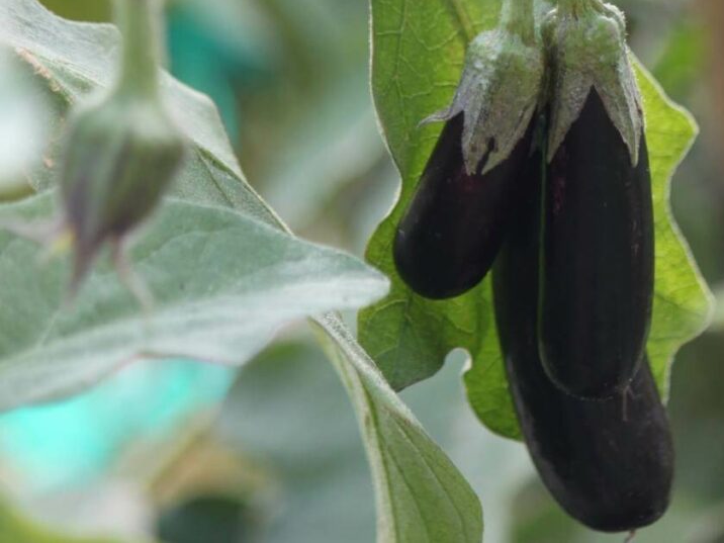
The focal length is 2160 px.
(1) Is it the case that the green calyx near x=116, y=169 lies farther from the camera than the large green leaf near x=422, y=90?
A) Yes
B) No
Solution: B)
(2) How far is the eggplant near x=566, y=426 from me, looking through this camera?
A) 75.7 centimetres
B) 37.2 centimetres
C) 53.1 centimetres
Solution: C)
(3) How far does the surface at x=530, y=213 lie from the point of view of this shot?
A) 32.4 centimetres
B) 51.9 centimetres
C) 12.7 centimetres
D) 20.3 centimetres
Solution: B)
